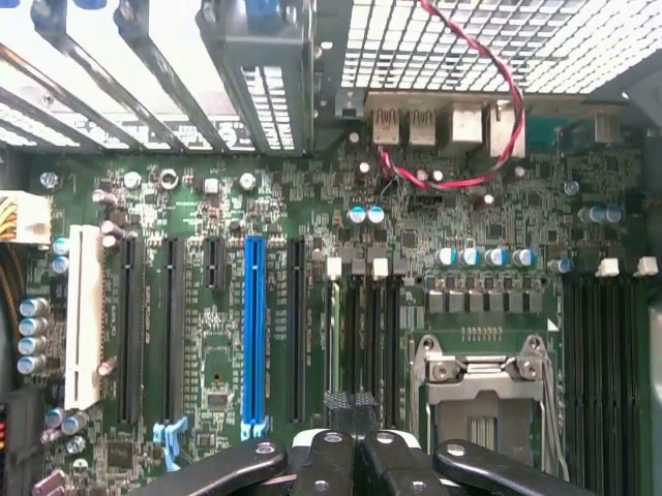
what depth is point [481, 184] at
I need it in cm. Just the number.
21.6
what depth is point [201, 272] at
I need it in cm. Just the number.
20.8
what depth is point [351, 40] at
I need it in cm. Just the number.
14.0
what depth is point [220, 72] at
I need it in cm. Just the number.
11.9
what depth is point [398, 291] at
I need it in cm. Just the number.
20.6
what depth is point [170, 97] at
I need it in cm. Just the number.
14.2
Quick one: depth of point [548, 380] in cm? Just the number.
21.1
